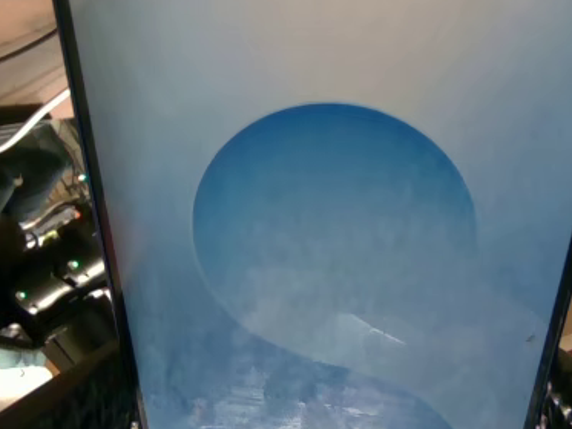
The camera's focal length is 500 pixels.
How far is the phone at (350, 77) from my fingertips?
0.057 m

